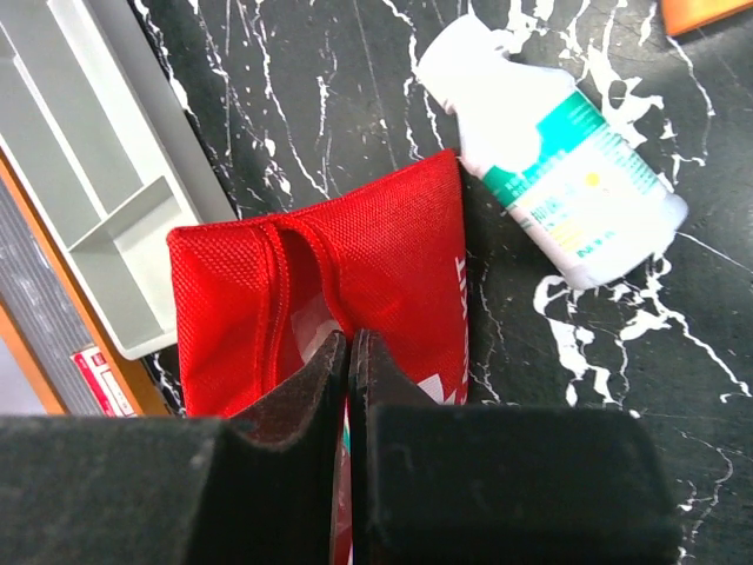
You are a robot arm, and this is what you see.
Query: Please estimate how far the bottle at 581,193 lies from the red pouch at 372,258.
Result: Close to 7.0 cm.
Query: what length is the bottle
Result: It's 10.0 cm long.
